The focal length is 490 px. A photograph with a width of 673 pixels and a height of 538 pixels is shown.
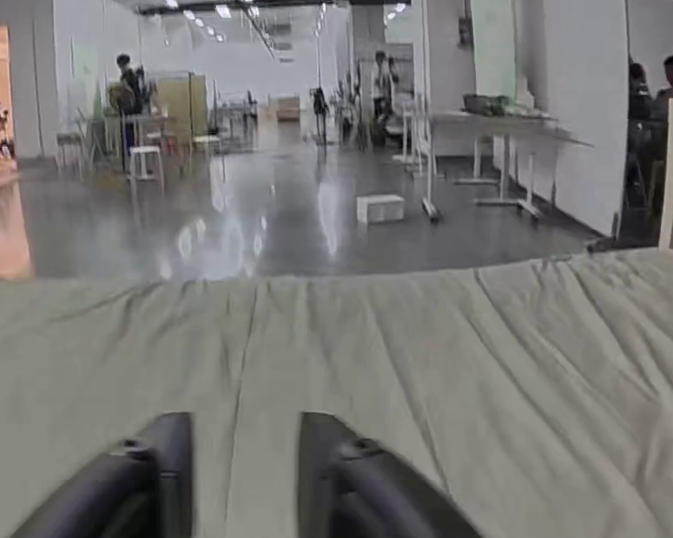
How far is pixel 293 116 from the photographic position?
6.855m

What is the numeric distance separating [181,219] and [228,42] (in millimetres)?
4291

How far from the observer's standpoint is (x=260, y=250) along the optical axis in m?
2.928

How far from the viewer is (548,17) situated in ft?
10.720

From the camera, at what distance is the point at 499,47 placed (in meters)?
3.826

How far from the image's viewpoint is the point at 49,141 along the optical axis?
6061 millimetres

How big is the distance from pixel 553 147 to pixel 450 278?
293.5cm

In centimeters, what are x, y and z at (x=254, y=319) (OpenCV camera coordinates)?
(-14.1, 9.1, 86.2)

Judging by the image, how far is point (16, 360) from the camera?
2.162 ft

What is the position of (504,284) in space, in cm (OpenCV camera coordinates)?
(34.9, 3.7, 100.0)

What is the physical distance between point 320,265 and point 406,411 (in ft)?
6.839

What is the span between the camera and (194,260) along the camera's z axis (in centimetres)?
275.5

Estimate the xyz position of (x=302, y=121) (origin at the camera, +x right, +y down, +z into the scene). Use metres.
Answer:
(-0.454, -2.114, 6.862)

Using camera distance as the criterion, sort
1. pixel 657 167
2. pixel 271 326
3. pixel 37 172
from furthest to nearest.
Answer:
pixel 37 172
pixel 657 167
pixel 271 326

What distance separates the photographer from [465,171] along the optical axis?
5.162 meters

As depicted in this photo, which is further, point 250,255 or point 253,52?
point 253,52

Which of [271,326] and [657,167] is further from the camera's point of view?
[657,167]

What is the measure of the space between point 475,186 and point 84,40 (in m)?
5.951

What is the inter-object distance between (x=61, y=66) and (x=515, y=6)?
19.248 feet

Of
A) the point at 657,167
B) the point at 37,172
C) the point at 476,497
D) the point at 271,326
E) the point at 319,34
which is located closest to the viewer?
the point at 476,497

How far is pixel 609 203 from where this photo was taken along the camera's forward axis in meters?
2.732

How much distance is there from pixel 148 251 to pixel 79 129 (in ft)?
13.723
